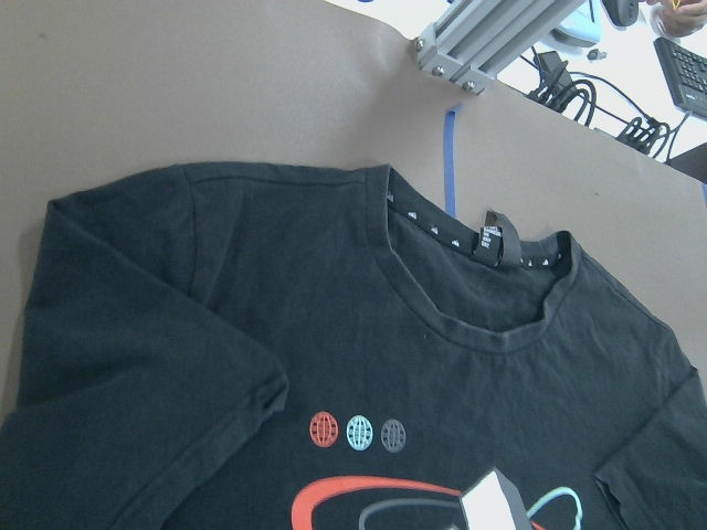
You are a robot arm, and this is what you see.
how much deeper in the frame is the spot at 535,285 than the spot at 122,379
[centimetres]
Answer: It's 18.1 cm farther away.
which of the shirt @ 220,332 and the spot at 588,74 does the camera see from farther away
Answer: My answer is the spot at 588,74.
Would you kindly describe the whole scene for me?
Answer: A dark T-shirt with a printed design on its front is laid out on a brownish-grey table, with its left-hand sleeve folded inward. Strips of blue tape are stuck to the table, and a metal frame piece stands at its far edge. Black cables, a keyboard and part of a person's hand can be seen in the background.
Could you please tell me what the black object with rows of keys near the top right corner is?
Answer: A computer keyboard
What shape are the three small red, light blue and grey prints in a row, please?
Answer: Round, like globes
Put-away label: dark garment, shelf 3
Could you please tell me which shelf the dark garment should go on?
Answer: Shelf 3
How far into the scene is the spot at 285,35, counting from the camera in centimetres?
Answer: That's 36.0 cm.
